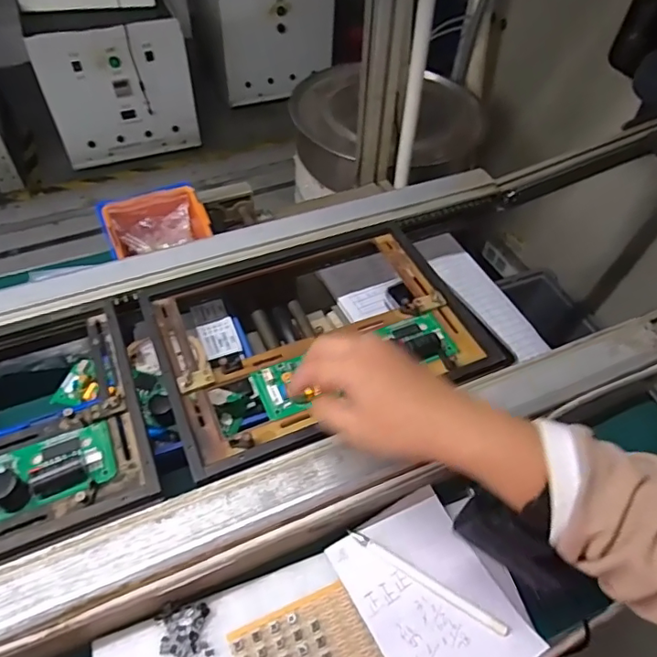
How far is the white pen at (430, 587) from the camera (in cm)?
39.9
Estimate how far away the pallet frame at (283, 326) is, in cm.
51.5
